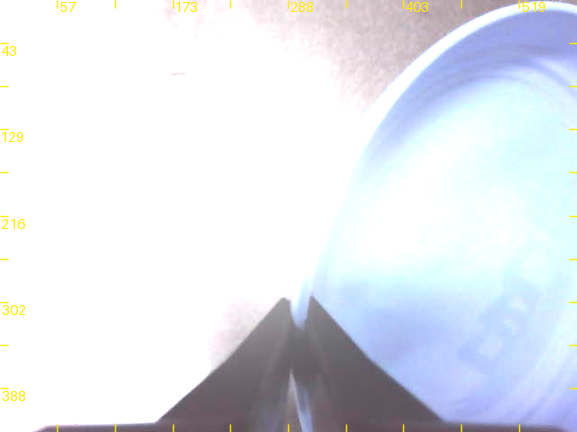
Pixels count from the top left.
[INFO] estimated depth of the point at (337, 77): 21.3 centimetres
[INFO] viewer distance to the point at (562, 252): 18.2 centimetres
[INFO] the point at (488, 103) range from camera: 16.1 centimetres
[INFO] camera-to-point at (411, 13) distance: 22.4 centimetres
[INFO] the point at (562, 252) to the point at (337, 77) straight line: 13.5 centimetres
